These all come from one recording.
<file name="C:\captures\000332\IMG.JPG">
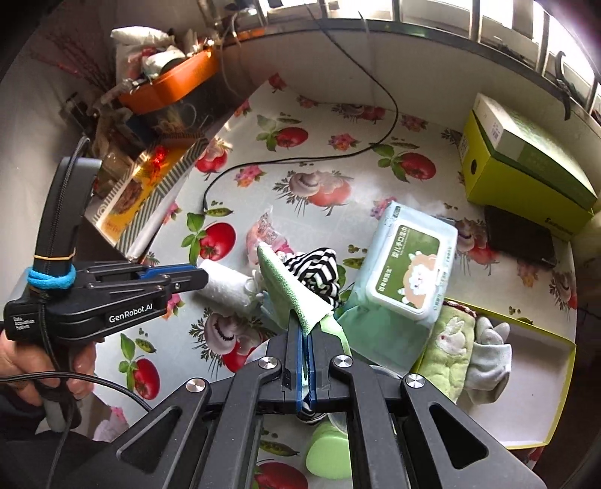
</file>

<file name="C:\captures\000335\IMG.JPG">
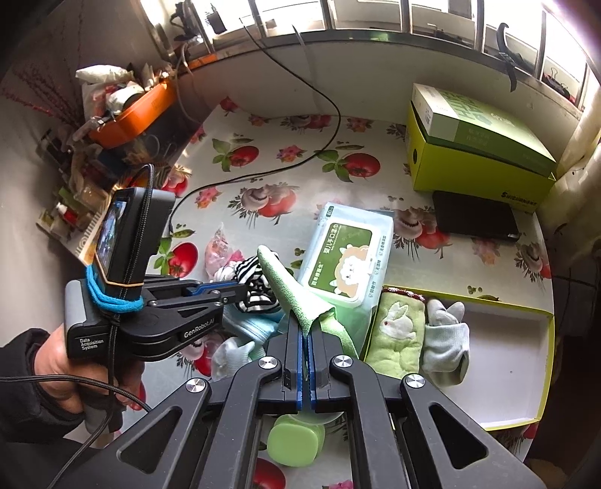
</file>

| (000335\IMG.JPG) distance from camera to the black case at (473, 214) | 0.285 m |
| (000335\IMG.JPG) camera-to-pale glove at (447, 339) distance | 0.189 m |
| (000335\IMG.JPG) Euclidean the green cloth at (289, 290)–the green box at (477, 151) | 0.318 m |
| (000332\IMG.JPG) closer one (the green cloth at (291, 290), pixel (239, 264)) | the green cloth at (291, 290) |
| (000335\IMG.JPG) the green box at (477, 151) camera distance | 0.226 m |
